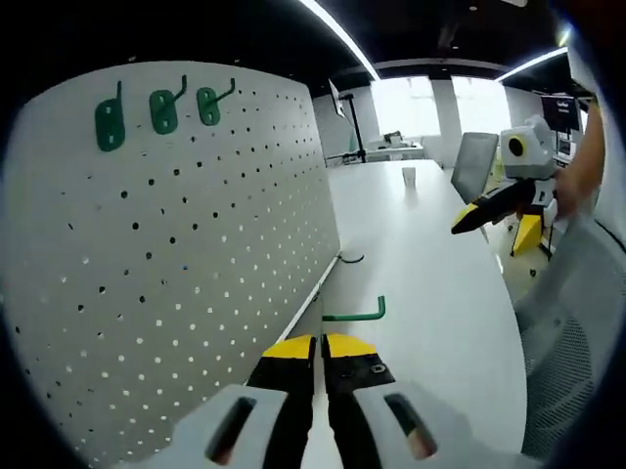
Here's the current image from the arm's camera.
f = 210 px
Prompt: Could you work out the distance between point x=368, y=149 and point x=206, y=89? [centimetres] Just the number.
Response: 414.8

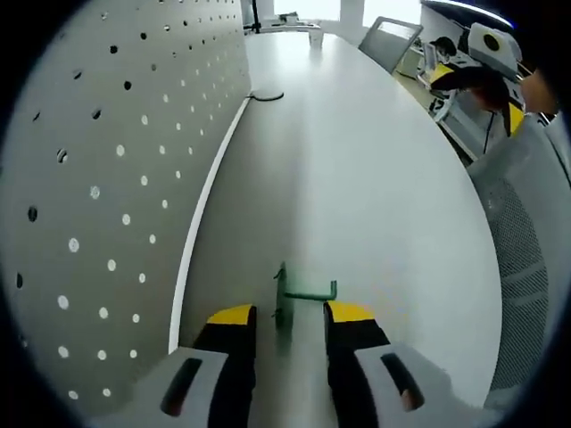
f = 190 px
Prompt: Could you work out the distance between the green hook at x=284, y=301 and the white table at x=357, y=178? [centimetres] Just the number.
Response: 13.2

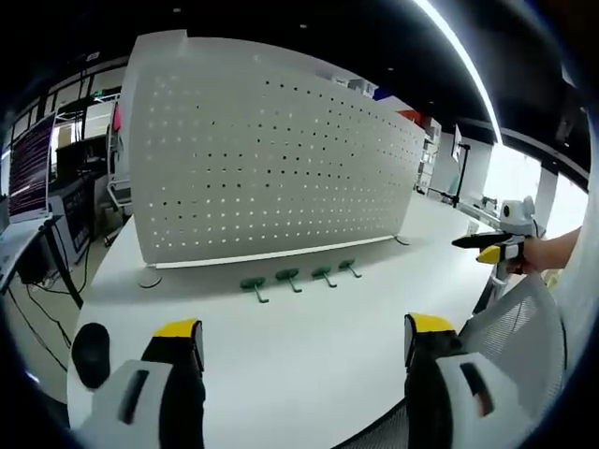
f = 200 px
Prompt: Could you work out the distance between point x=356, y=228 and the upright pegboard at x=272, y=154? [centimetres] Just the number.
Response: 29.2

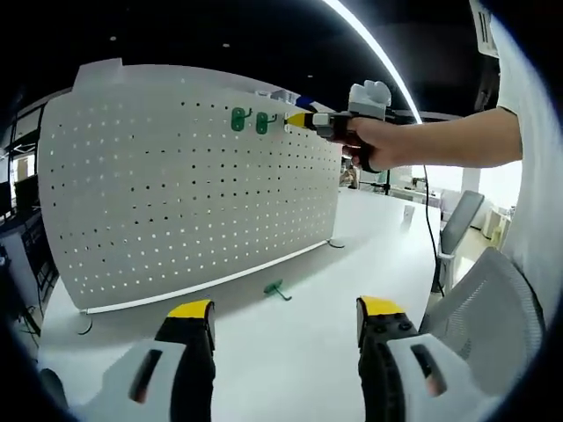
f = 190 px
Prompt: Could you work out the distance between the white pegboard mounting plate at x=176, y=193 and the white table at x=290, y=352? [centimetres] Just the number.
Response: 29.1

